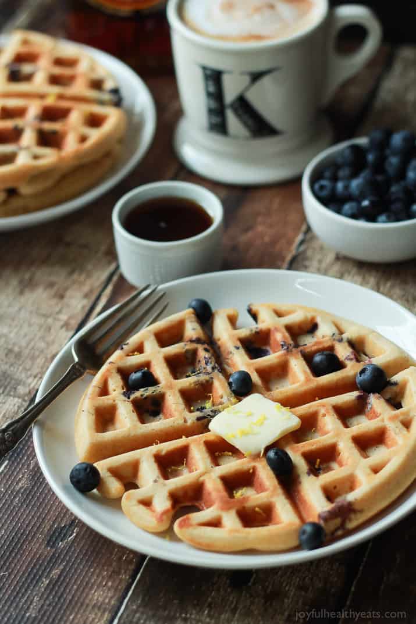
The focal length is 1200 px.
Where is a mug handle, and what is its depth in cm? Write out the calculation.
Position in the image: (355, 58)
Edge pixels: (324, 103), (362, 6)
Span in the image = √((362 − 324)² + (103 − 6)²) = 104 px
Actual span ≈ 6.5 cm
Depth = focal length × actual span ÷ span in the image = 1200 × 6.5 ÷ 104 = 75.0 cm
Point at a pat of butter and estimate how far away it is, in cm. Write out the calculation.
Position in the image: (254, 424)
Edge pixels: (210, 428), (299, 419)
Span in the image = √((299 − 210)² + (428 − 419)²) = 89 px
Actual span ≈ 4.1 cm
Depth = focal length × actual span ÷ span in the image = 1200 × 4.1 ÷ 89 = 55.3 cm
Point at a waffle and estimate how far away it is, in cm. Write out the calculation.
Position in the image: (297, 350)
Edge pixels: (216, 343), (411, 362)
Span in the image = √((411 − 216)² + (362 − 343)²) = 196 px
Actual span ≈ 9.7 cm
Depth = focal length × actual span ÷ span in the image = 1200 × 9.7 ÷ 196 = 59.4 cm
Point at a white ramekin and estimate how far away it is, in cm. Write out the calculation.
Position in the image: (172, 253)
Edge pixels: (117, 254), (222, 220)
Span in the image = √((222 − 117)² + (254 − 220)²) = 110 px
Actual span ≈ 6.2 cm
Depth = focal length × actual span ÷ span in the image = 1200 × 6.2 ÷ 110 = 67.6 cm
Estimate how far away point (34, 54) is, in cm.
79.1
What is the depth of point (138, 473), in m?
0.551
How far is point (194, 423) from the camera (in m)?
0.565
